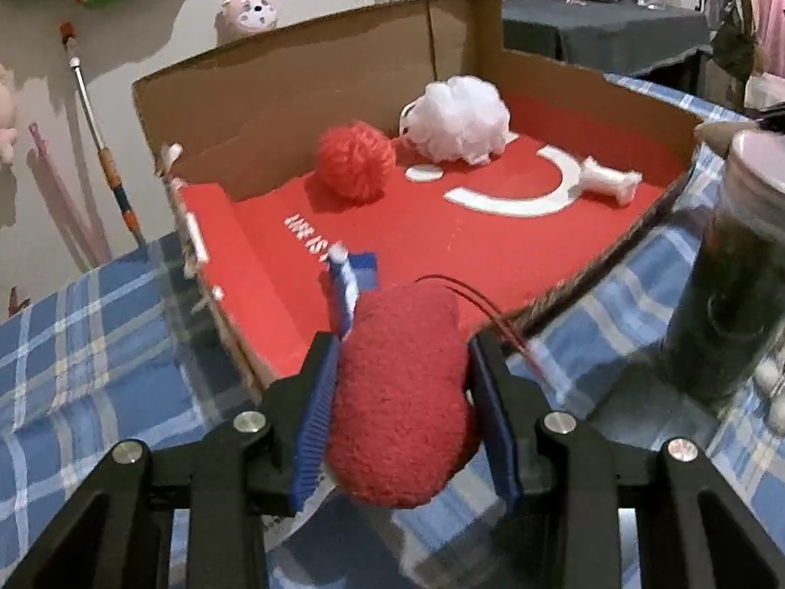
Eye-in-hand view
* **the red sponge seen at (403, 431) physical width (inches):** 1.3
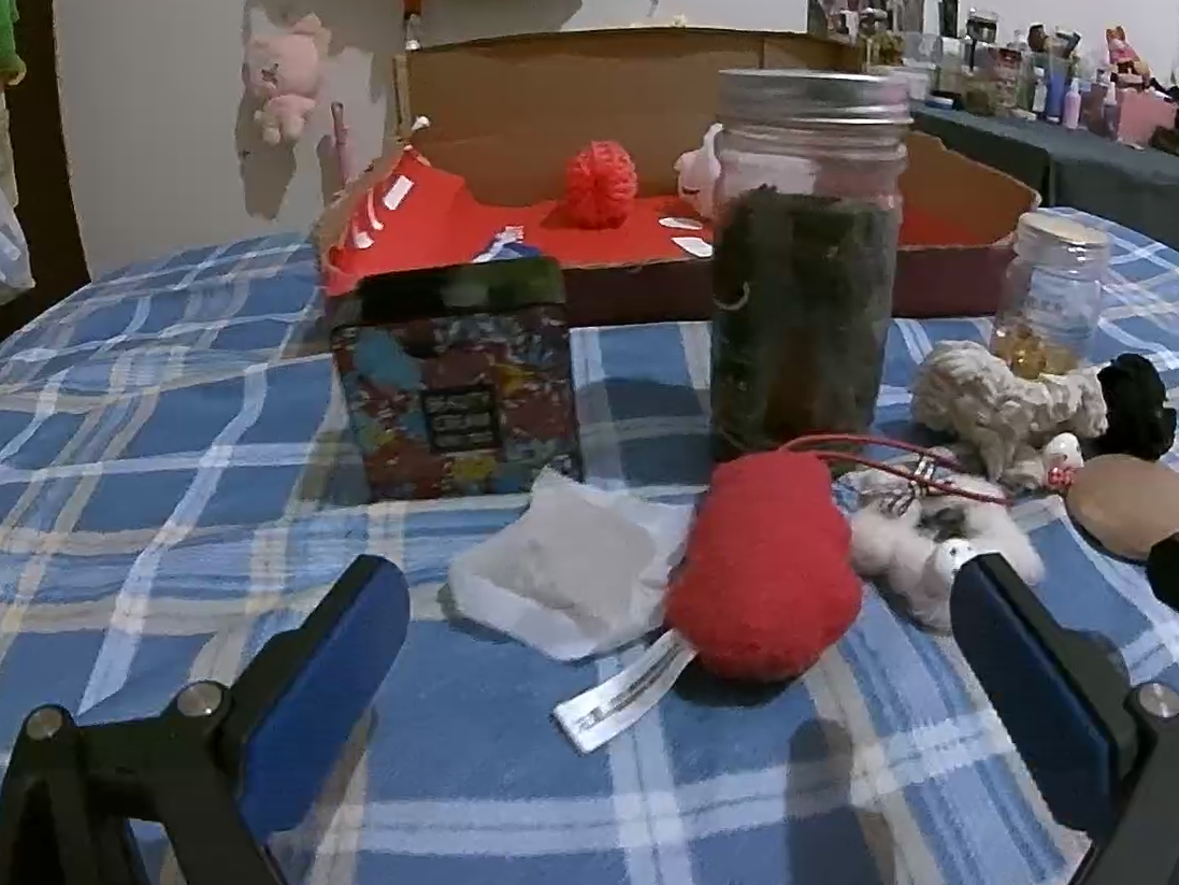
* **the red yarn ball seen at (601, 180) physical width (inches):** 1.9
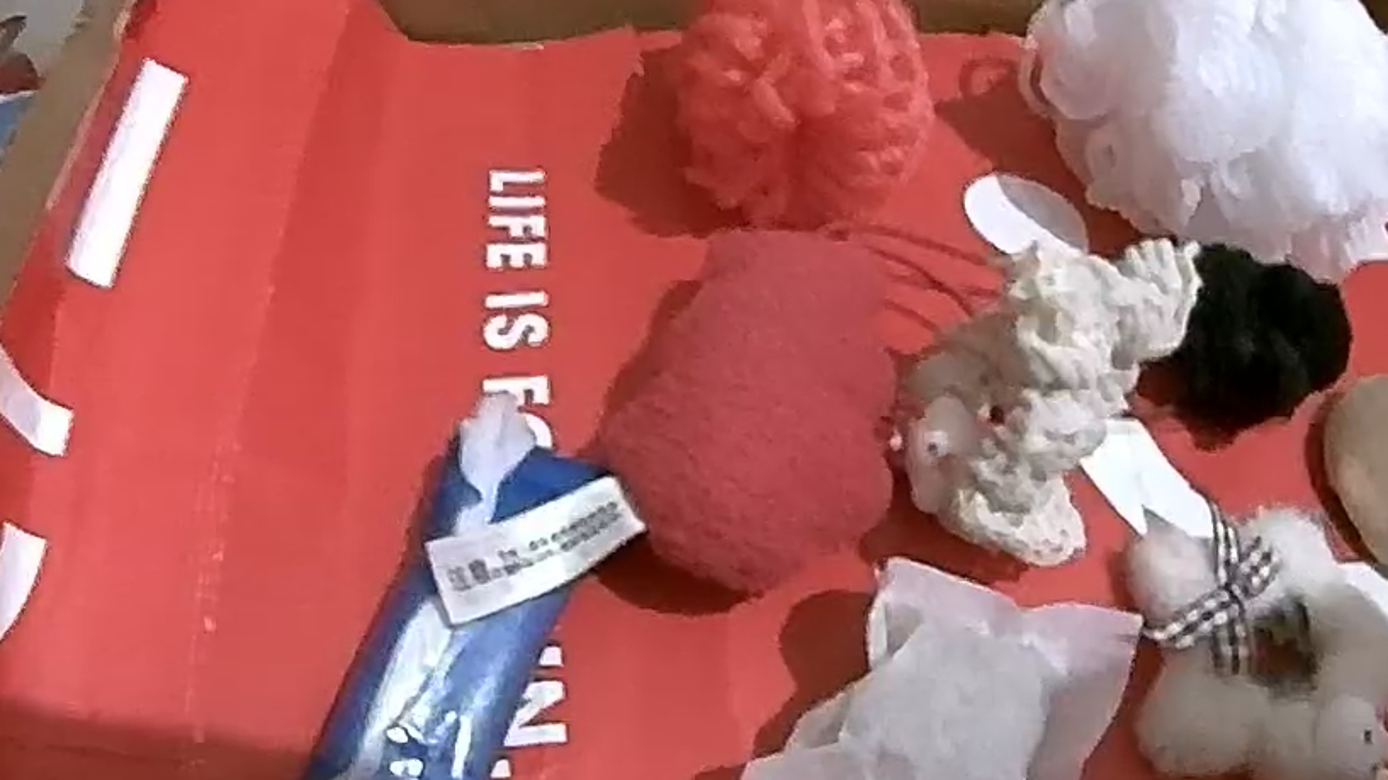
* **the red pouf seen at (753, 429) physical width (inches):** 1.8
